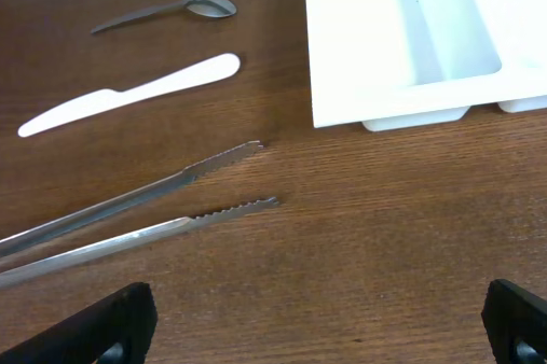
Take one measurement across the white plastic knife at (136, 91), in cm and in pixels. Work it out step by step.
Actual size ≈ 17.4 cm
Edge pixels: (23, 125), (240, 61)
Size in the image = √((240 - 23)² + (125 - 61)²) = 226 px
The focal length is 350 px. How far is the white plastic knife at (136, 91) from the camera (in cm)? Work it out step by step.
Distance from the camera = focal length · actual size / size in the image = 350 · 17.4 / 226 = 26.9 cm
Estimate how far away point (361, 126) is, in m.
0.21
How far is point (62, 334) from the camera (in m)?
0.07
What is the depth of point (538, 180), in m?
0.18
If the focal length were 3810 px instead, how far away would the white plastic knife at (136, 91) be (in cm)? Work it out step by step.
Distance from the camera = focal length · actual size / size in the image = 3810 · 17.4 / 226 = 293.3 cm
